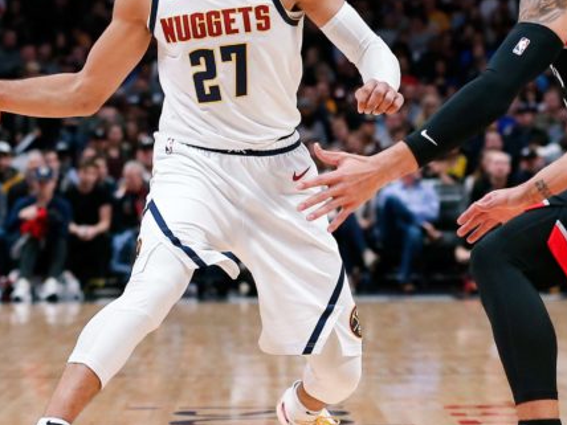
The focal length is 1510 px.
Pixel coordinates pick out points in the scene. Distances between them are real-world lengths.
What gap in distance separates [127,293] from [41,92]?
902 millimetres

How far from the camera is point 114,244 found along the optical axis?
50.8ft

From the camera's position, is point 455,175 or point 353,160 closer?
point 353,160

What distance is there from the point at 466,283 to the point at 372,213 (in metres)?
1.23

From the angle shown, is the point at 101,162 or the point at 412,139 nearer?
the point at 412,139

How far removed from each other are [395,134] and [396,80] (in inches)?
450

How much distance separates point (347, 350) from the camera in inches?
219

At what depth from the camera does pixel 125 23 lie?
5.58 meters

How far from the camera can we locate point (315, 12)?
556 centimetres

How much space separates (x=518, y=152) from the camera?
16.5 metres

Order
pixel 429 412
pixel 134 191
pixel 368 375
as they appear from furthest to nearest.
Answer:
pixel 134 191 > pixel 368 375 > pixel 429 412

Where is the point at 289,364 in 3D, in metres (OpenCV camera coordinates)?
(0.04, 0.94, 9.34)

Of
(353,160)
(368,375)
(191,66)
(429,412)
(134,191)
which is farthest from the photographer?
(134,191)

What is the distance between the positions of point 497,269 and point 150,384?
164 inches

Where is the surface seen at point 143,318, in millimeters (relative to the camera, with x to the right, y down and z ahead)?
(-475, 360, 5170)

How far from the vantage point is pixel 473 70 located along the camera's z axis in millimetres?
19612

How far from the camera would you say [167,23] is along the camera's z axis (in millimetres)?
5476

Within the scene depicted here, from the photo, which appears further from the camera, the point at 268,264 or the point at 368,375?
the point at 368,375

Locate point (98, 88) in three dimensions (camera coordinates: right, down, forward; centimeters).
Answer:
(-68, -46, 560)

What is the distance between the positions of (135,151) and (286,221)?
11.6 meters

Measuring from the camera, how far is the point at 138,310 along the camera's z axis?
517cm

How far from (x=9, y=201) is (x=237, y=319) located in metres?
4.28

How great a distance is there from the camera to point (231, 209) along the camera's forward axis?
5.48 metres
